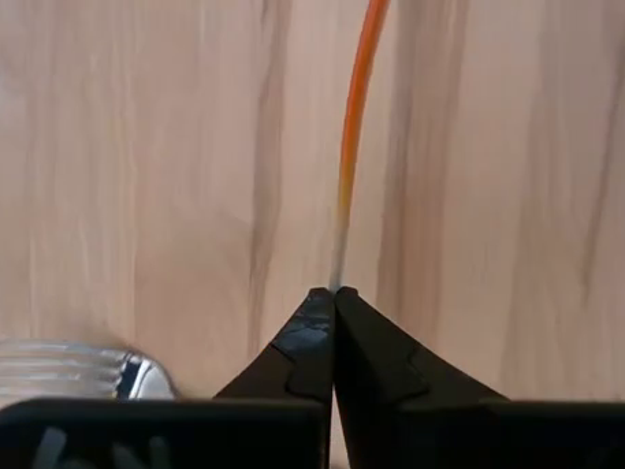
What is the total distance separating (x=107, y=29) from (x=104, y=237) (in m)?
0.08

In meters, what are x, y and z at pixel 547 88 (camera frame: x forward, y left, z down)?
(0.149, -0.077, -0.048)

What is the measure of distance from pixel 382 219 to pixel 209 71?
0.267 feet

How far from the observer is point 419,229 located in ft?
0.52

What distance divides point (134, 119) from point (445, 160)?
0.371 ft

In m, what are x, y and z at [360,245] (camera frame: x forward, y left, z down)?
(0.159, -0.017, 0.004)

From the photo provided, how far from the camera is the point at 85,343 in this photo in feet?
0.57

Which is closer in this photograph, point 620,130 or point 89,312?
point 620,130

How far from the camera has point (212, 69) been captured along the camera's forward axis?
15.7 centimetres

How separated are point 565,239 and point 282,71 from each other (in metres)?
0.11

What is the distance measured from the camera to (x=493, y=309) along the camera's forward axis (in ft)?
0.52

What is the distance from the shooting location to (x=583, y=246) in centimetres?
15.3

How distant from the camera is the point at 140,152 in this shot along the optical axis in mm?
163

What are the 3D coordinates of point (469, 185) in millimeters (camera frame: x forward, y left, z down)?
(154, -53, -17)

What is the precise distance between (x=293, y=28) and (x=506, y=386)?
14.7 cm

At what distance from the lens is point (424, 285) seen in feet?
0.52

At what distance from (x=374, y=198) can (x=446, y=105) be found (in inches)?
1.54

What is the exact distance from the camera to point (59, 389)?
0.18 metres

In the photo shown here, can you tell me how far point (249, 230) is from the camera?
16.2 centimetres
